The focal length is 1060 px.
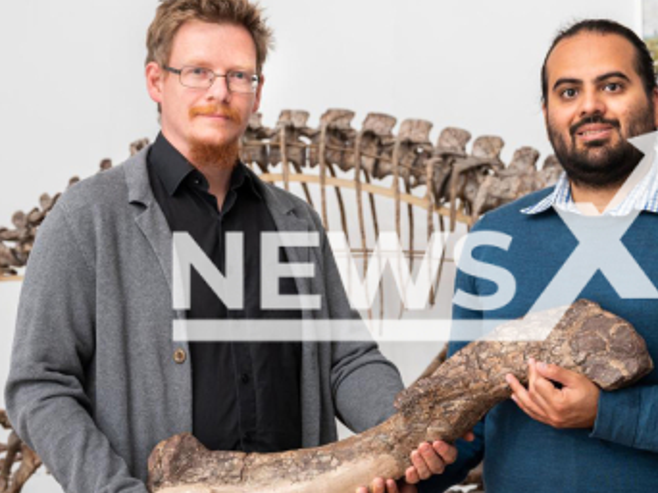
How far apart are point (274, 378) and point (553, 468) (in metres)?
0.52

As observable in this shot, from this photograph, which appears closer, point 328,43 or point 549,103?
point 549,103

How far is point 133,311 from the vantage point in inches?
72.5

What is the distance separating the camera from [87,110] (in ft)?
15.5

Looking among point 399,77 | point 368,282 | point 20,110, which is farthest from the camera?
point 20,110

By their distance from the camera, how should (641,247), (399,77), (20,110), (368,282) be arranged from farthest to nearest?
(20,110)
(399,77)
(368,282)
(641,247)

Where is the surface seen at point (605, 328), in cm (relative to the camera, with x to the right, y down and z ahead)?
(42, 12, 159)

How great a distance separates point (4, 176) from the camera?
192 inches

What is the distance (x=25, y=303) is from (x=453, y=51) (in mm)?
2557

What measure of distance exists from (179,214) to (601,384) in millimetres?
798

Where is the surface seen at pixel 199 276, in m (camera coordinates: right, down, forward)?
(-0.22, 0.05, 1.87)

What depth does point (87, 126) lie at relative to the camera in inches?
186

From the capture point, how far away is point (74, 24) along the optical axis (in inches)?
188

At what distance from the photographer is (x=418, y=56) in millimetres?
4080

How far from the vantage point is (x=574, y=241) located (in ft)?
5.78

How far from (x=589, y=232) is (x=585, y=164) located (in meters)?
0.11

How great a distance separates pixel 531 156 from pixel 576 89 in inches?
50.8

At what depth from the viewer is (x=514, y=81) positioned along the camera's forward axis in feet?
12.8

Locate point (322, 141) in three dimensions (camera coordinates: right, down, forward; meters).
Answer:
(-0.02, -0.33, 3.34)

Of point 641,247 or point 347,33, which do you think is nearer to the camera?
point 641,247

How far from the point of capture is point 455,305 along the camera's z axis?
6.43ft

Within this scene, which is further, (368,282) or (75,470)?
(368,282)

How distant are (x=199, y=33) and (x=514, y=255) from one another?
0.66m
